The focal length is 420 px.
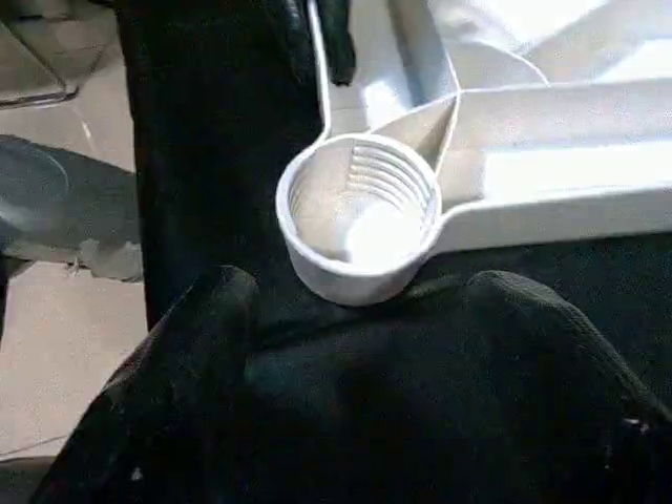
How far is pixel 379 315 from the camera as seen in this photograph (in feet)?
0.50

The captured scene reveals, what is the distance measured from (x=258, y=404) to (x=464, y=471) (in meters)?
0.07

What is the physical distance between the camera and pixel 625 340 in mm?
151

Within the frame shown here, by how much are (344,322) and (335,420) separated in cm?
3.4

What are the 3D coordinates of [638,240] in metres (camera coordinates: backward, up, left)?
(-0.170, 0.006, -0.124)

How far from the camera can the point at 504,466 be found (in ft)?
0.43

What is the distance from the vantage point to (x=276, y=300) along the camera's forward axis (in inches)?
6.13

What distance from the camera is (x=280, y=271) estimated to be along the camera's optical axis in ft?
0.53

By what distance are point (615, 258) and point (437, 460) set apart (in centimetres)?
10.8

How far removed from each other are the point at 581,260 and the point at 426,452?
0.320 feet

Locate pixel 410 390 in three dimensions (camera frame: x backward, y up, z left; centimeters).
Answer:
(-14.2, -4.6, -2.5)

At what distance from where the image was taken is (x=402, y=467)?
13.1 centimetres

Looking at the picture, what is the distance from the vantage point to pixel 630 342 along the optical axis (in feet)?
0.50

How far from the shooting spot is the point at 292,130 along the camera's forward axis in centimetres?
19.2
